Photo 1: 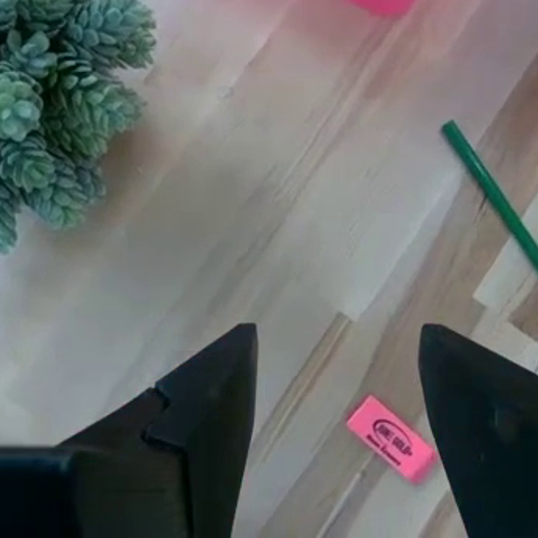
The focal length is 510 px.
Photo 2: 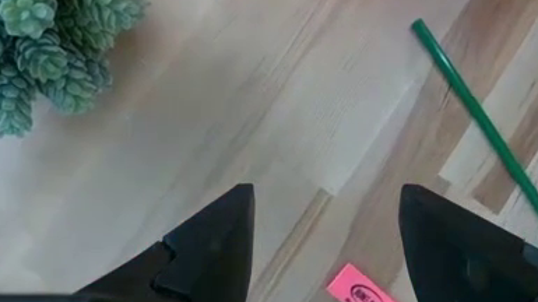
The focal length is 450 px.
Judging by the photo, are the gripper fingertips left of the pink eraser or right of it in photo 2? Left
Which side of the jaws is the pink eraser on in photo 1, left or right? Right
